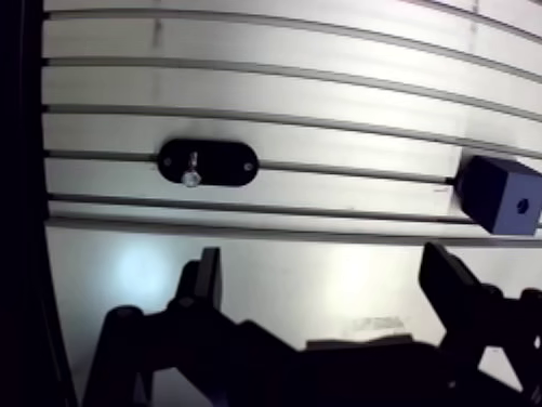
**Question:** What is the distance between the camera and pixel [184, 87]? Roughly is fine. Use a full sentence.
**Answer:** Seen from the camera, pixel [184, 87] lies at a depth of 40 cm.

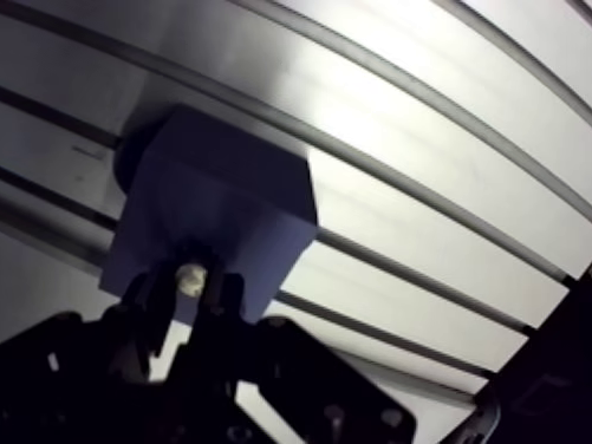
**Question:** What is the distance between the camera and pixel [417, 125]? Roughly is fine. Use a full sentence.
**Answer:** Seen from the camera, pixel [417, 125] lies at a depth of 24 cm.

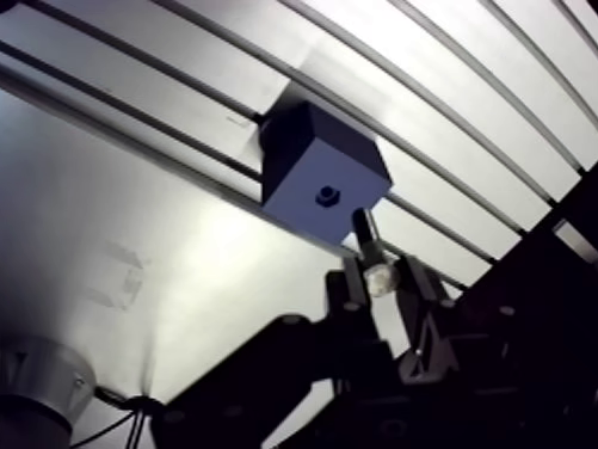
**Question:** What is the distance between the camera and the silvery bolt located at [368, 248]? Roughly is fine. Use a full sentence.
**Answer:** Seen from the camera, the silvery bolt located at [368, 248] lies at a depth of 18 cm.

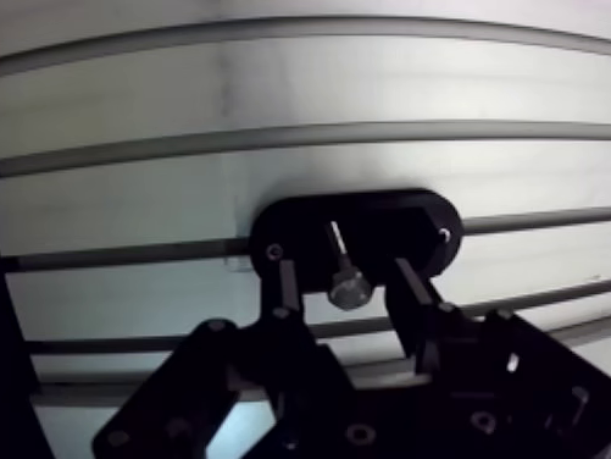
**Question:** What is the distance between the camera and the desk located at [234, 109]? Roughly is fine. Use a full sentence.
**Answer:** Seen from the camera, the desk located at [234, 109] lies at a depth of 20 cm.

